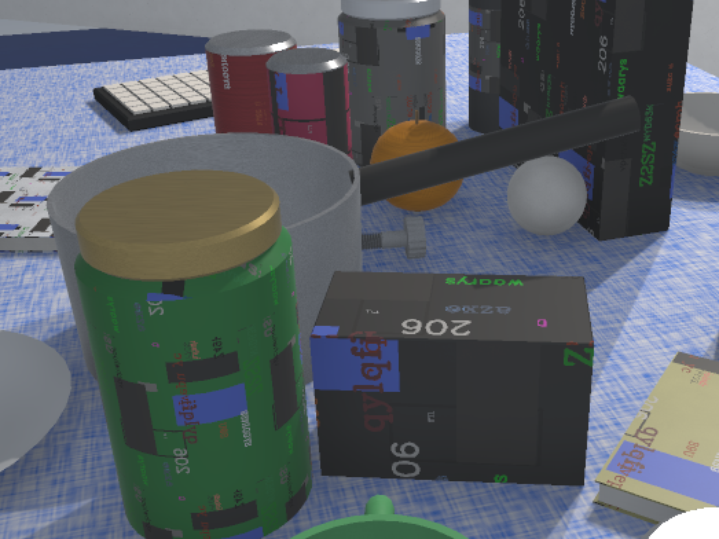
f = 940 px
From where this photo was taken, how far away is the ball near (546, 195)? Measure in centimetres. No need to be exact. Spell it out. sixty-three centimetres
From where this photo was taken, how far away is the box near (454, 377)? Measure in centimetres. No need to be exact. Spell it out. forty-one centimetres
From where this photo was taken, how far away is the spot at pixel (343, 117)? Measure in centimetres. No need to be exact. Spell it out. sixty-two centimetres
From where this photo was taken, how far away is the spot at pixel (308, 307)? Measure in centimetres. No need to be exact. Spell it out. forty-nine centimetres
